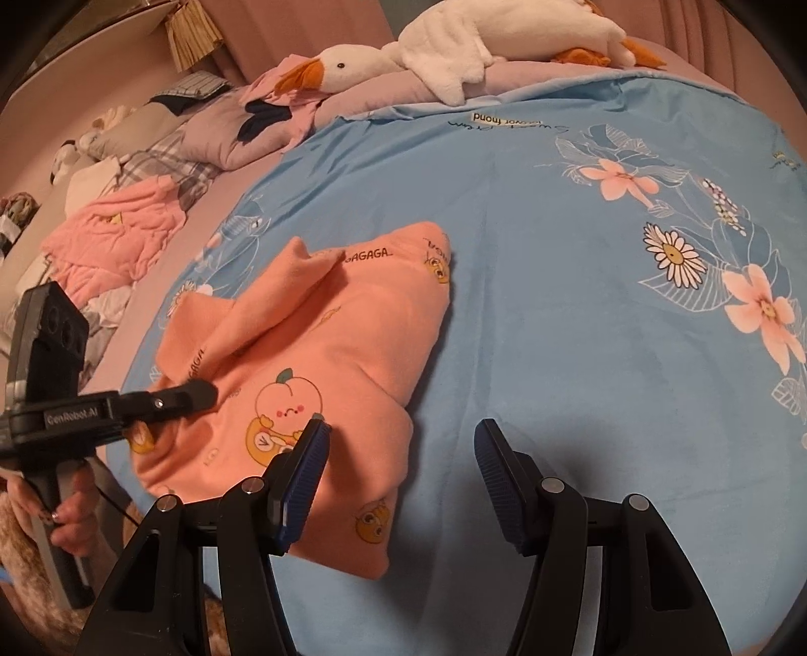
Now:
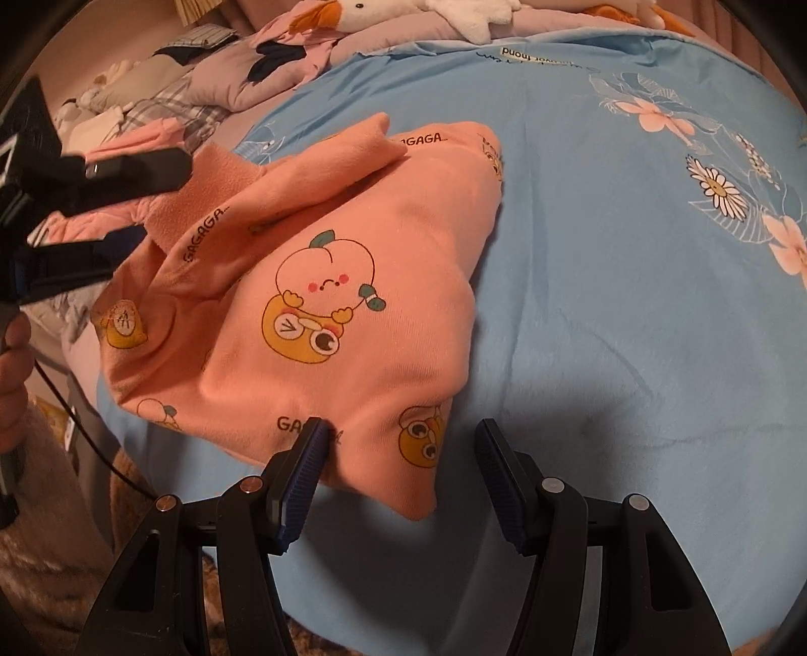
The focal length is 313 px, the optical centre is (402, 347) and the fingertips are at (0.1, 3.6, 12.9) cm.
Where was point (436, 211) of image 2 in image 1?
[369, 346]
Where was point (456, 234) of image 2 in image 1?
[390, 362]
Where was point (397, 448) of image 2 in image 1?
[354, 531]
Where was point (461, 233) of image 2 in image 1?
[396, 359]
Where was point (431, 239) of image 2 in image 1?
[364, 374]
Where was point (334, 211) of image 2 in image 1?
[291, 346]
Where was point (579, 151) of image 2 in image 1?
[535, 235]
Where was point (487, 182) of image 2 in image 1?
[429, 296]
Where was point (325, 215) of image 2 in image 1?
[285, 349]
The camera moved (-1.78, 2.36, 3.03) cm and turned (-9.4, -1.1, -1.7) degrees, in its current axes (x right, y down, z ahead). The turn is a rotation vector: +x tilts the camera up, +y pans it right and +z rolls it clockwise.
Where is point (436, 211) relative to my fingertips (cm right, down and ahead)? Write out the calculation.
Same point in image 1: (369, 346)
Lens distortion: too large to triangulate
Depth ≈ 11.3 cm
Right of the camera ≈ 1.3 cm
Down from the camera ≈ -5.3 cm
From the fingertips = (right, down, depth) − fingertips = (1.3, -5.3, 11.3) − (0.1, 3.6, 12.9) = (1.2, -8.9, -1.6) cm
Between the fingers? no
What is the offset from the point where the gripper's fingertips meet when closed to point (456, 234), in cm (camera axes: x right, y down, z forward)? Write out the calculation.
Same point in image 1: (390, 362)
Lens distortion: too large to triangulate
Depth ≈ 11.9 cm
Right of the camera ≈ 2.2 cm
Down from the camera ≈ -4.6 cm
From the fingertips = (right, down, depth) − fingertips = (2.2, -4.6, 11.9) − (0.1, 3.6, 12.9) = (2.1, -8.2, -1.0) cm
Between the fingers? no
